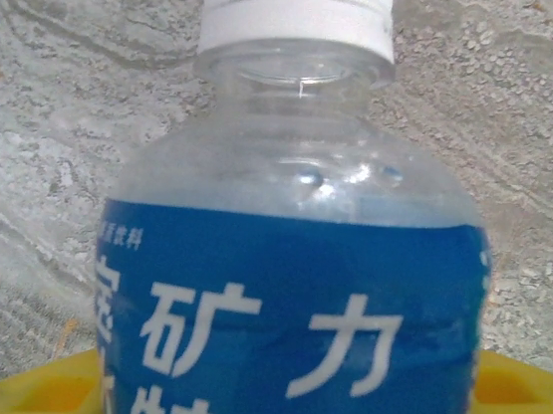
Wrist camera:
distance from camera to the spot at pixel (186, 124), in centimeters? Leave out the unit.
9.9
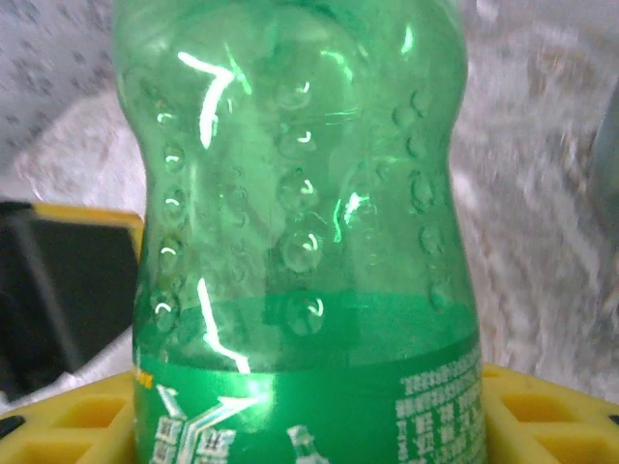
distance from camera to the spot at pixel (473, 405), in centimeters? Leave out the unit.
6.2
